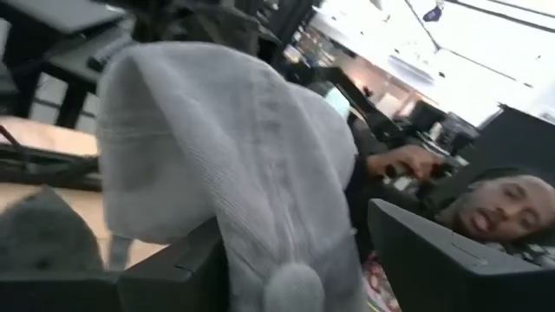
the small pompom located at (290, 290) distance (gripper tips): 4 cm.
